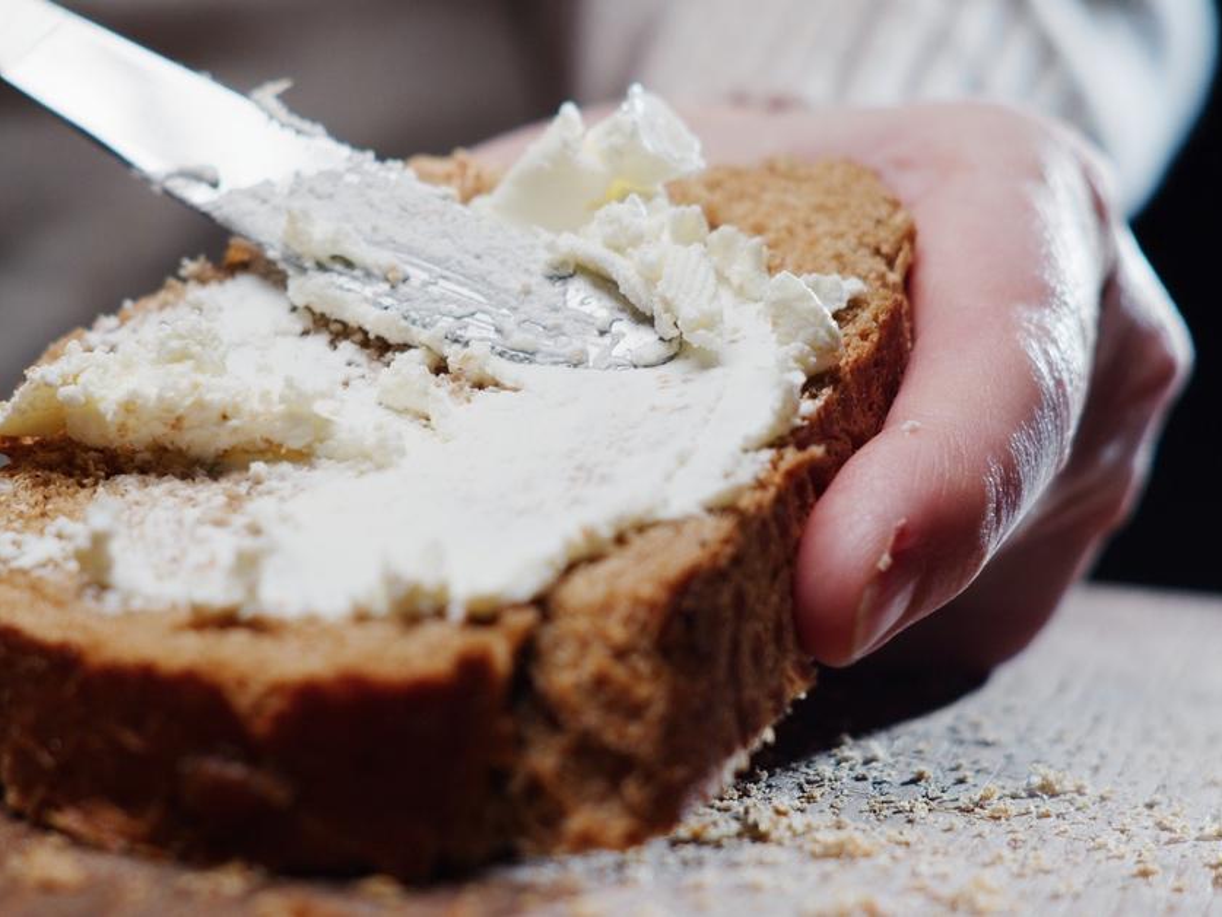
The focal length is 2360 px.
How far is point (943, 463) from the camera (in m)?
0.32
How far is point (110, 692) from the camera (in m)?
0.28
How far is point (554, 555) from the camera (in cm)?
28.9
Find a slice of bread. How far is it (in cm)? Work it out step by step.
Location: (421, 691)
Edges: (0, 776), (884, 418)
Apparent span = sqrt((884 - 0)^2 + (776 - 418)^2) = 954 px
Actual span ≈ 11.5 cm
Depth = focal length * actual span / apparent span = 2360 * 11.5 / 954 = 28.4 cm
